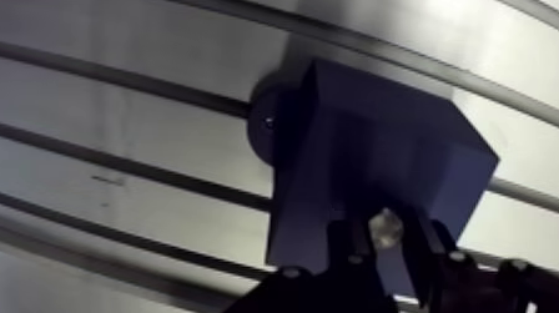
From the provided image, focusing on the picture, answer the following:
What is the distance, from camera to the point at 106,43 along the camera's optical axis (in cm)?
22.9

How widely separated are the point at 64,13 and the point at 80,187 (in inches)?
4.03

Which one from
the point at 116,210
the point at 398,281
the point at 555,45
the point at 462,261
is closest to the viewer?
the point at 462,261

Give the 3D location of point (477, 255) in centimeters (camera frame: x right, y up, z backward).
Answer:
(12.4, -6.2, -27.9)

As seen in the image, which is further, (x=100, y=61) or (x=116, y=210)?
(x=116, y=210)

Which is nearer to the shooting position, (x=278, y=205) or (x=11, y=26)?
(x=278, y=205)

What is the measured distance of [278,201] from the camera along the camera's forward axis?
198mm

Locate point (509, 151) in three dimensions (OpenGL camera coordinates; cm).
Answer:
(12.7, 0.4, -24.4)

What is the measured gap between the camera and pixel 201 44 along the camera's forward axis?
228 mm

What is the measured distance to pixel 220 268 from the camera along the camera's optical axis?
0.948ft

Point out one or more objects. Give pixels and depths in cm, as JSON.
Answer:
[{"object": "block", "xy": [379, 165], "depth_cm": 17.5}]

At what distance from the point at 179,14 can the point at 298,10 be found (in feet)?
0.189

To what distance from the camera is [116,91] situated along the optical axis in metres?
0.241

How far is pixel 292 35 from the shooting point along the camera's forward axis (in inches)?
8.85

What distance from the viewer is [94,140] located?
0.253 meters

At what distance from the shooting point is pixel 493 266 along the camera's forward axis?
280mm

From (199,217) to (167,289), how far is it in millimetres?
60

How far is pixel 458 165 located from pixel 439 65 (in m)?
0.077
